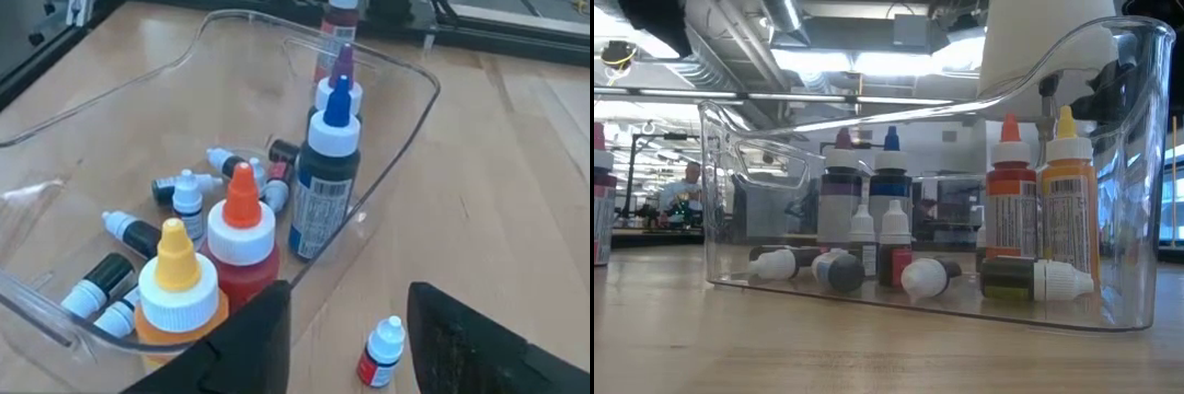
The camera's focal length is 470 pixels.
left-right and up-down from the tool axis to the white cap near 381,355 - 2 centimetres to the right, then 8 centimetres down.
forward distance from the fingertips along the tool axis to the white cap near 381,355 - 10 centimetres.
